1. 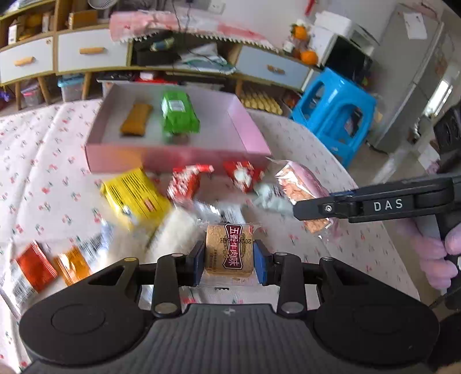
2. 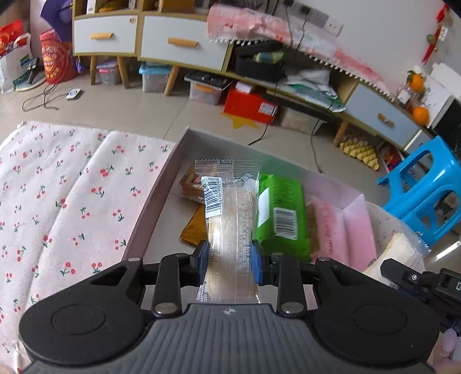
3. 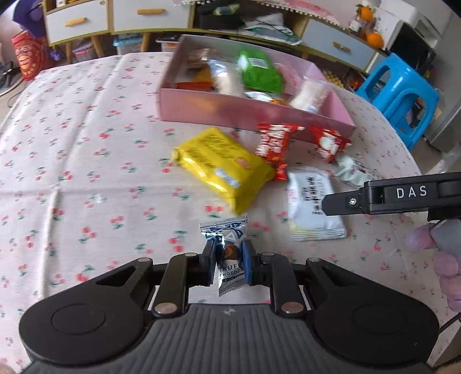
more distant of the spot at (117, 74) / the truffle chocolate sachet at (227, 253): spot at (117, 74)
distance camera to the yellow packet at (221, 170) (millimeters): 185
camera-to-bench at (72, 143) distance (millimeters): 193
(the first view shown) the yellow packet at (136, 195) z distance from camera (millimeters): 210
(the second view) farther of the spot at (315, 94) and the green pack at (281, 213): spot at (315, 94)
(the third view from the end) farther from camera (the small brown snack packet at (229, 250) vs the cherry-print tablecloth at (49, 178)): cherry-print tablecloth
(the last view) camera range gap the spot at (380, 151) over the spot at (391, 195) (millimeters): 204
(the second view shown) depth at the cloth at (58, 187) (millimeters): 192
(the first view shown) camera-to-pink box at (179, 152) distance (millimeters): 251
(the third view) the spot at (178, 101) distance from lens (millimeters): 206
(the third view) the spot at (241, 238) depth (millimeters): 146
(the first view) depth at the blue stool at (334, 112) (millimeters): 871
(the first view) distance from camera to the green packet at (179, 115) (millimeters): 301
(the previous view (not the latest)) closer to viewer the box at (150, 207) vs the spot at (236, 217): spot at (236, 217)
